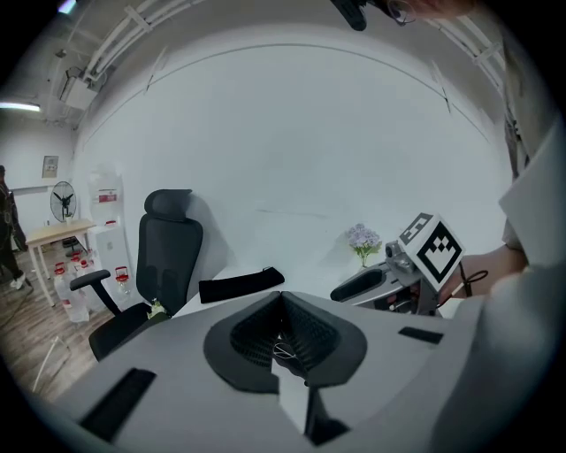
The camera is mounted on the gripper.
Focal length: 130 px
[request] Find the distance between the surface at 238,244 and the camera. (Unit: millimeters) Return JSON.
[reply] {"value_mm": 646}
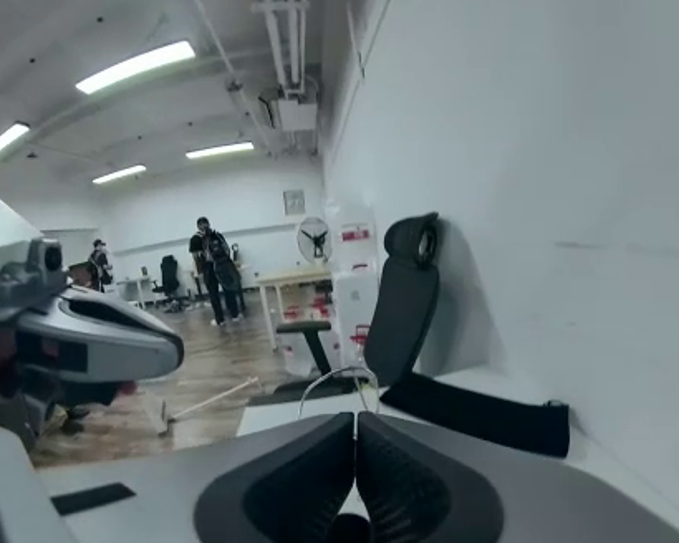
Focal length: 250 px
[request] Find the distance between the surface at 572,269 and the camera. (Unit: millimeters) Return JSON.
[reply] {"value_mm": 308}
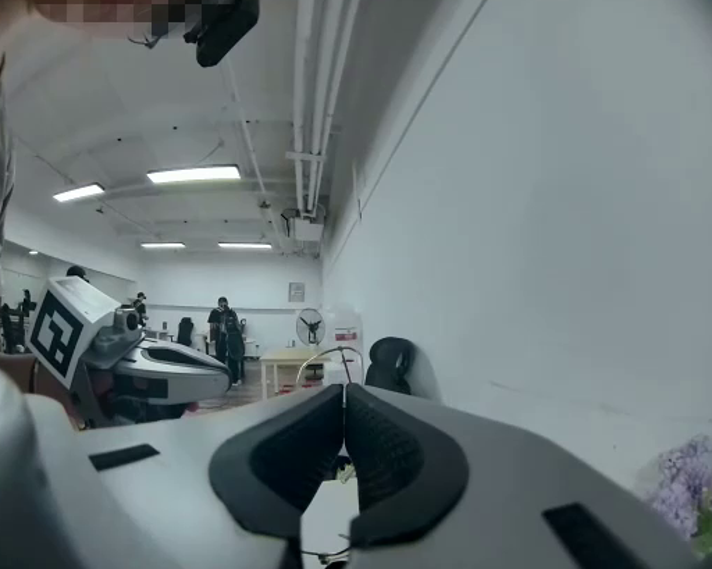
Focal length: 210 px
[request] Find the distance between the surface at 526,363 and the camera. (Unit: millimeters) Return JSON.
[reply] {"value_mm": 364}
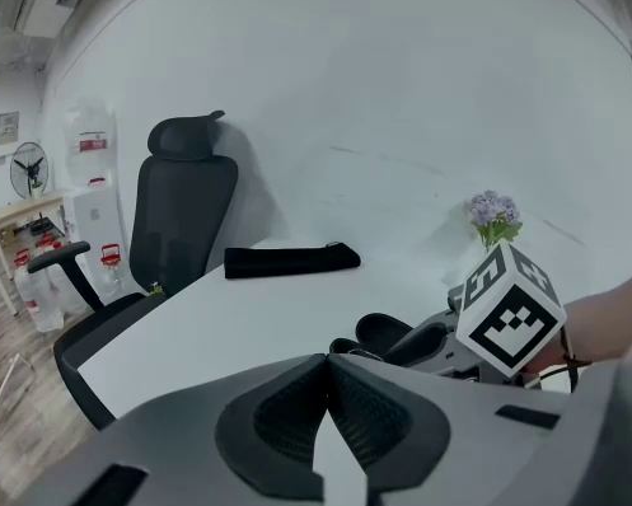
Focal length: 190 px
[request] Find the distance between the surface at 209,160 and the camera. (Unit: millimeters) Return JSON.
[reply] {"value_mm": 505}
